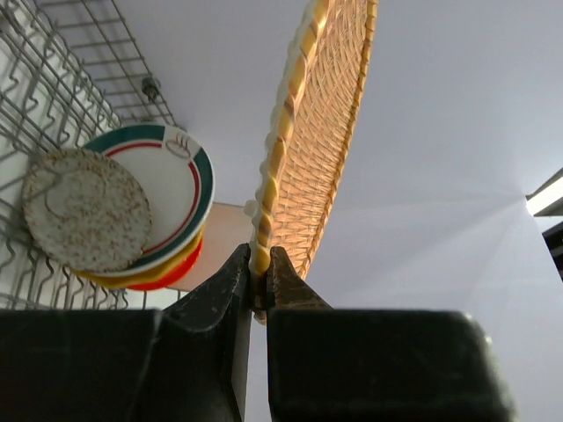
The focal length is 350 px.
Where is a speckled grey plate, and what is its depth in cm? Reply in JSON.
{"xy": [86, 211], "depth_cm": 36.6}
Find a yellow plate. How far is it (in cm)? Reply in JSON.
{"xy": [153, 274], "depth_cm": 36.3}
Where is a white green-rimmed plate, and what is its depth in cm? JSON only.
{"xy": [167, 162], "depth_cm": 42.9}
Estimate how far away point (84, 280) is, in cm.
45.5
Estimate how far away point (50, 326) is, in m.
0.03
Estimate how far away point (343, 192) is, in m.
0.92
